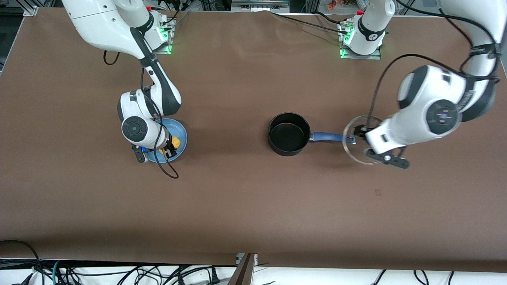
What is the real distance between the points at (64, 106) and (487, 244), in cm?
184.5
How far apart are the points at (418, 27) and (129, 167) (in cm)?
153.2
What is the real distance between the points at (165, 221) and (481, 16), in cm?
110.7
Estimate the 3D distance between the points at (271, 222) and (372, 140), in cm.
52.1
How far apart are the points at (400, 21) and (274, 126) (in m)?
0.87
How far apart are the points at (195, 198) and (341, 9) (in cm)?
202.1
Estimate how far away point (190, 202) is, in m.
1.03
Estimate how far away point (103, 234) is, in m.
0.99
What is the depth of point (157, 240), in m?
0.98
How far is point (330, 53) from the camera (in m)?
1.25
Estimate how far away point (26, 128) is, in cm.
113.0
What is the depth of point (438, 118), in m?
0.51
